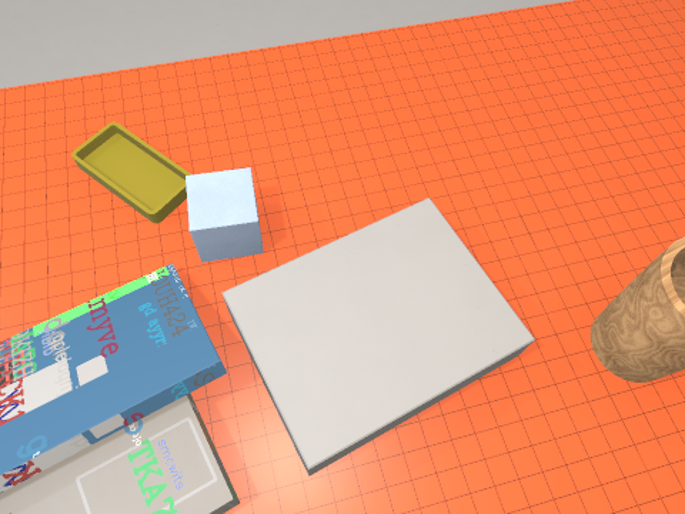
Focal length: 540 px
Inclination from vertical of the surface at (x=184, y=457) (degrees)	90
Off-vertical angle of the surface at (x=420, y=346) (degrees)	90
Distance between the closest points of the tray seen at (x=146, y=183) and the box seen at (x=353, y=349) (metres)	0.08
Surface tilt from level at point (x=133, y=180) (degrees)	0
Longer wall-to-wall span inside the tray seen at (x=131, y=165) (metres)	0.07
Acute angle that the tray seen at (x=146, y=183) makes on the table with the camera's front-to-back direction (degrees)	58
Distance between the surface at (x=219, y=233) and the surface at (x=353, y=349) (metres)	0.10
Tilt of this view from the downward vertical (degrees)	28
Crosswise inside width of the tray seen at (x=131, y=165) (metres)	0.03
